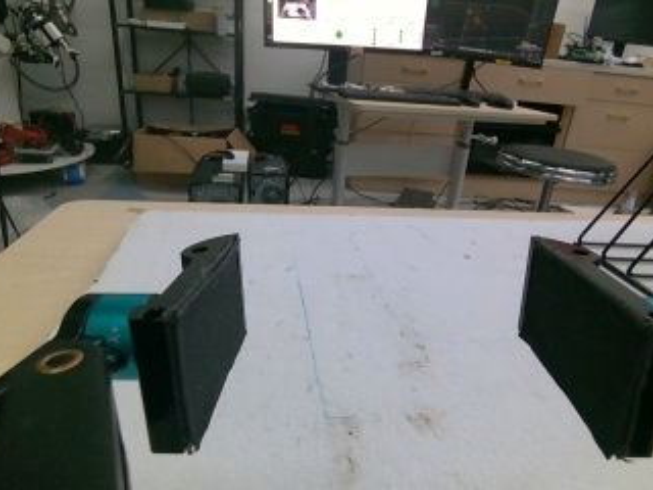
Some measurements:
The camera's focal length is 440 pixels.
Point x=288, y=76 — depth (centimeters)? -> 297.2
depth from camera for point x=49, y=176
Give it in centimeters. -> 253.2
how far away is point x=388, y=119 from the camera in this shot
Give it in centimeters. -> 248.8
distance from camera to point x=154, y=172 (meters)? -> 2.457
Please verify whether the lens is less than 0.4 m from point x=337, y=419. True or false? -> true
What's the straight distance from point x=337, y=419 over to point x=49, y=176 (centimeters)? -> 284.5
